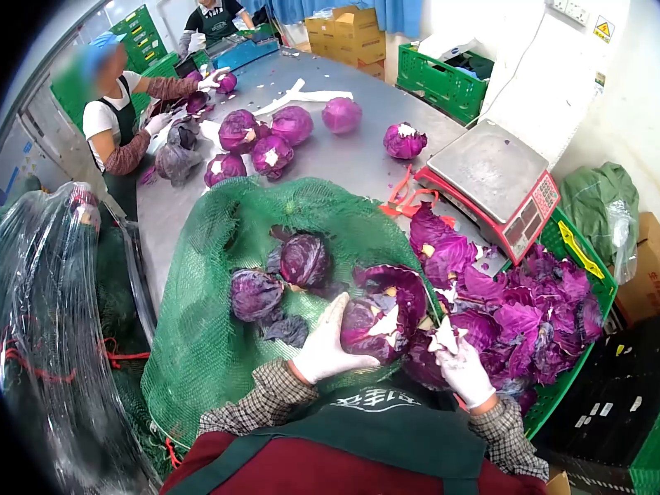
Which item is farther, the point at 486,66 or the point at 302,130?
the point at 486,66

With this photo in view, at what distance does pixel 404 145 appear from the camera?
0.58m

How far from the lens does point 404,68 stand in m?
1.24

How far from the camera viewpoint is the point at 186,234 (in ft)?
1.71

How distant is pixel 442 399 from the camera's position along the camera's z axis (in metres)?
0.39

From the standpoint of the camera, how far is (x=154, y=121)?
2.694 feet

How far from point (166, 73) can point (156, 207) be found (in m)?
1.35

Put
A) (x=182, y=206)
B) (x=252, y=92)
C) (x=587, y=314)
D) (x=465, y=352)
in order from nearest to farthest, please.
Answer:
(x=465, y=352) < (x=587, y=314) < (x=182, y=206) < (x=252, y=92)

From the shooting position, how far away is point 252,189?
1.665 feet

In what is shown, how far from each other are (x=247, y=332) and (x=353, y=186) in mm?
440

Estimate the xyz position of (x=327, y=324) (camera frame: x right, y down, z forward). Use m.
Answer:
(-0.005, 0.120, 0.381)

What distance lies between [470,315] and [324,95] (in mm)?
869

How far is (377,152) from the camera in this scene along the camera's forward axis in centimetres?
67.9

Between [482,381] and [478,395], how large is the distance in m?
0.03

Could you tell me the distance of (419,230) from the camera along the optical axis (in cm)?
52.9

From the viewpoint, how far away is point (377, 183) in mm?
634

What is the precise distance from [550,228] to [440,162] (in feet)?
1.82

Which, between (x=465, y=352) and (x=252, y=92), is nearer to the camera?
(x=465, y=352)

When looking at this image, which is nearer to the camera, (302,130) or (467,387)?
(467,387)

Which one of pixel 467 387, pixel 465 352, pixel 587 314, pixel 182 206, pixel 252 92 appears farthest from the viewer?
pixel 252 92

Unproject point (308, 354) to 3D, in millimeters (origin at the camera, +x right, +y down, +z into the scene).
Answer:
(-36, 163, 364)

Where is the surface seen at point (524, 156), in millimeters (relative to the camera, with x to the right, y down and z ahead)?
(484, -237, 468)

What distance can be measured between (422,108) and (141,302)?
1.09 m
